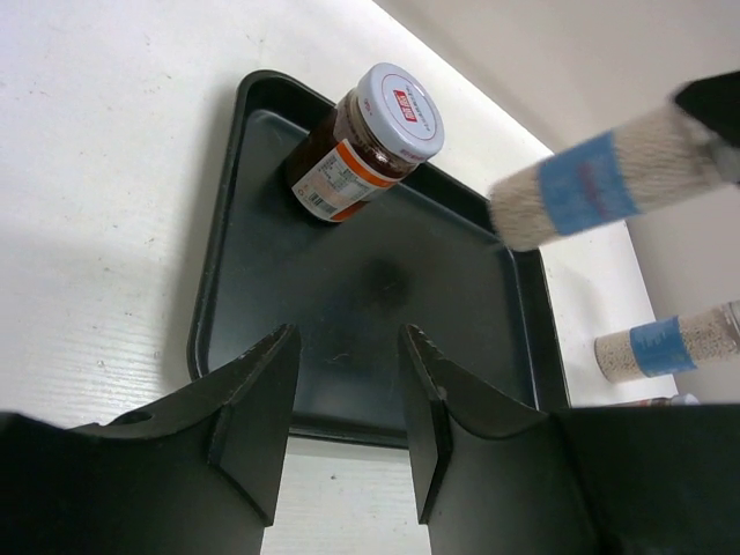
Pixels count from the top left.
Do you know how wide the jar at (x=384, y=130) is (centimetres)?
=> 5.7 cm
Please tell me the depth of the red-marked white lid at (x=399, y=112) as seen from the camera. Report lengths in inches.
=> 9.9 in
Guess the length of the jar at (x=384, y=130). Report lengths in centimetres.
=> 10.4 cm
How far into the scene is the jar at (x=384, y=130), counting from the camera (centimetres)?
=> 24.5 cm
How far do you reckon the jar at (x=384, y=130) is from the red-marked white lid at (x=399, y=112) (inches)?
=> 0.6 in
